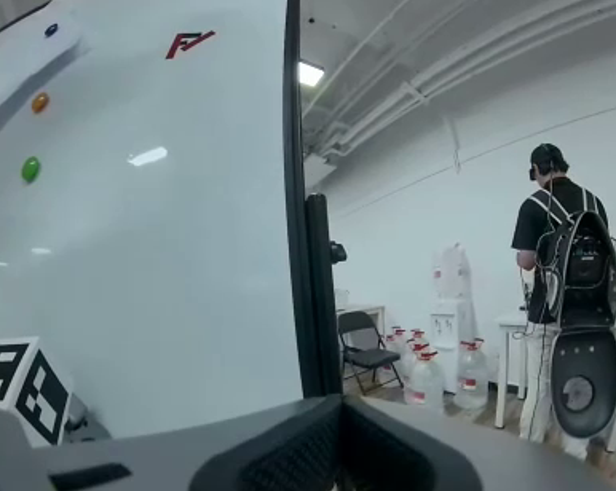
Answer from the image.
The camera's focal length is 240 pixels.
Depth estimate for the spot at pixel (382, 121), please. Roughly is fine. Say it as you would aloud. eight feet
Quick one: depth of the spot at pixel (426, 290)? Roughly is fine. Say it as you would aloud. eight feet
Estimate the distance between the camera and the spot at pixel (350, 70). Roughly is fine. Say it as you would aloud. eight feet
